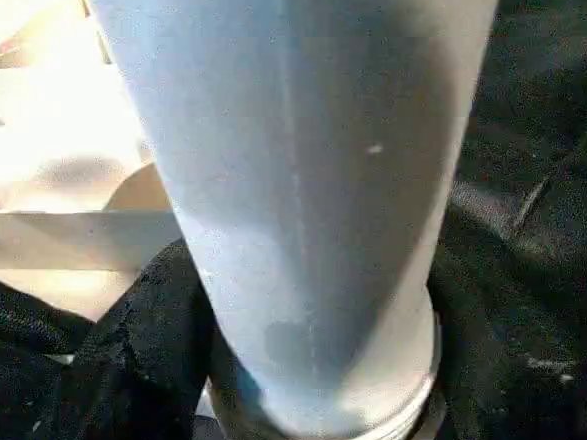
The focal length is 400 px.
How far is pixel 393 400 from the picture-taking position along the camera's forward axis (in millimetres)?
78

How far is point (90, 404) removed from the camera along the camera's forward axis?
5.4 centimetres

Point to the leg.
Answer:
(295, 173)

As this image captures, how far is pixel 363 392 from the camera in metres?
0.07

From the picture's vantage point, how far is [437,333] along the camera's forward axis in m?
0.08

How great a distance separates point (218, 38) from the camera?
38 mm

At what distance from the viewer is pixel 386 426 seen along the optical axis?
79 millimetres

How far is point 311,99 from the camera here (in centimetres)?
4.2

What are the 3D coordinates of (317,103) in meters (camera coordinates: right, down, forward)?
(0.002, -0.012, 0.042)

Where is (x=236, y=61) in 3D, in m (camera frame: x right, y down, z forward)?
(-0.006, -0.016, 0.039)

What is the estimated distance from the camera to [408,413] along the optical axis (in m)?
0.08
